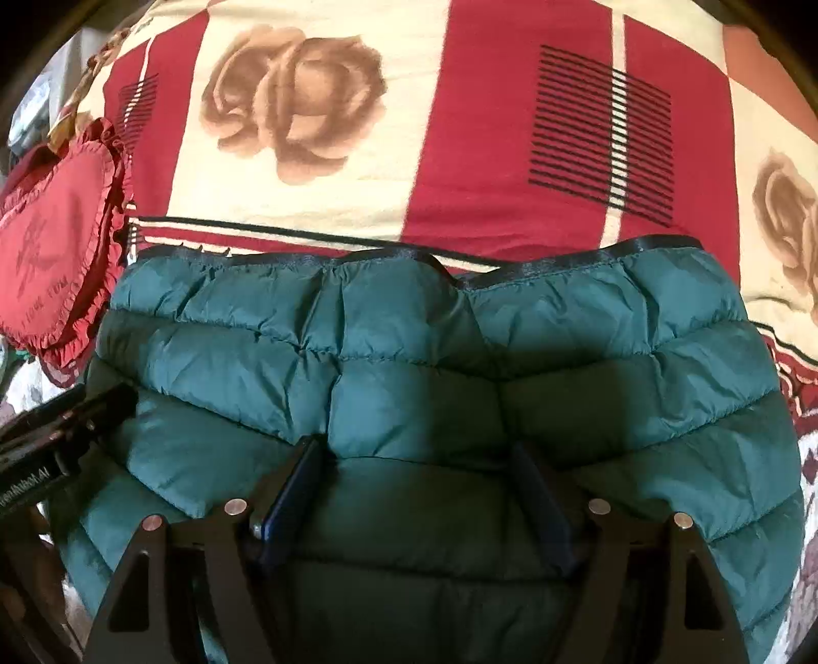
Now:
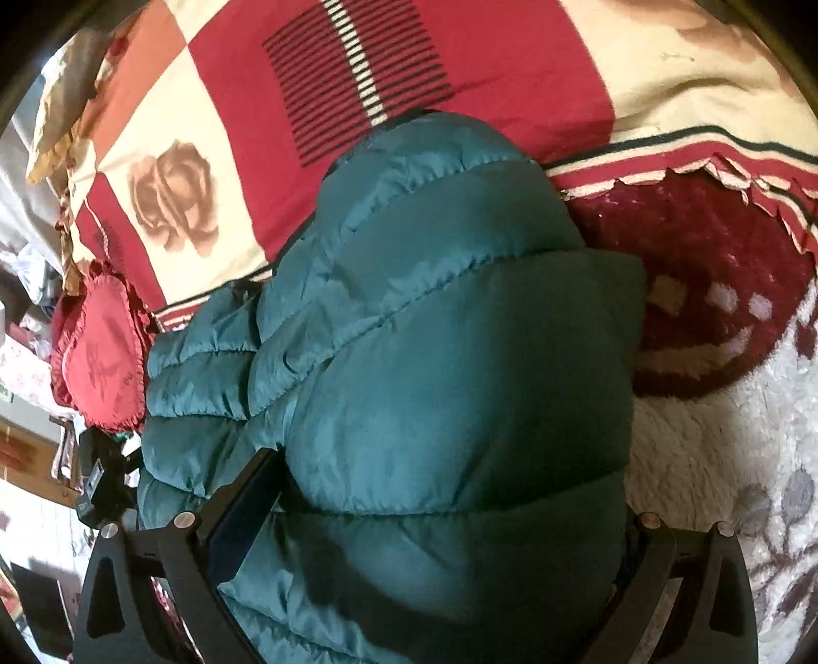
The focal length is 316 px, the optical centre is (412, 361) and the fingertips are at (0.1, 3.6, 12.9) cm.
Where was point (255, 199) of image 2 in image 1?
[436, 165]
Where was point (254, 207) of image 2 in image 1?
[429, 173]
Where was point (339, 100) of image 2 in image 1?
[590, 156]
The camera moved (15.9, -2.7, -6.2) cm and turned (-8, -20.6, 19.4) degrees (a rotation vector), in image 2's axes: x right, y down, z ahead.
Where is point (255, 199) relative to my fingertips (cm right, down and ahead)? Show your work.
Same point in image 1: (436, 165)
Lens distortion: too large to triangulate
Estimated depth ≈ 21.7 cm
Right of the camera ≈ -13.3 cm
Down from the camera ≈ -13.7 cm
Offset = (right, down, depth) − fingertips = (-13.3, -13.7, 21.7) − (0.1, 3.6, 12.9) = (-13.4, -17.3, 8.8) cm
Between the fingers? no
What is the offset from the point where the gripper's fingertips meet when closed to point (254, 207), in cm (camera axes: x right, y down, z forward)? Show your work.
Same point in image 1: (429, 173)
Lens distortion: too large to triangulate
Estimated depth ≈ 22.2 cm
Right of the camera ≈ -13.5 cm
Down from the camera ≈ -13.3 cm
Offset = (right, down, depth) − fingertips = (-13.5, -13.3, 22.2) − (0.1, 3.6, 12.9) = (-13.6, -16.9, 9.3) cm
Between the fingers? no
